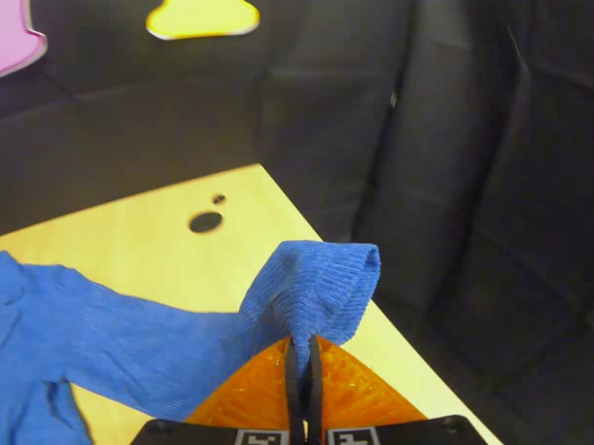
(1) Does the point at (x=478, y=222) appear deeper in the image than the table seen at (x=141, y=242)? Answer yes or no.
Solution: Yes
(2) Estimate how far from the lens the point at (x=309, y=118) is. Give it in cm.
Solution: 58.9 centimetres
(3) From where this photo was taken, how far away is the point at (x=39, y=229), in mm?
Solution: 454 millimetres
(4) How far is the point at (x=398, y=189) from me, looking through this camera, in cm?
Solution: 71.8 centimetres
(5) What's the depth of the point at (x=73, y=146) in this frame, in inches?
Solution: 16.4 inches
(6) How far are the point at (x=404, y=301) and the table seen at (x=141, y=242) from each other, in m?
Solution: 0.735 metres
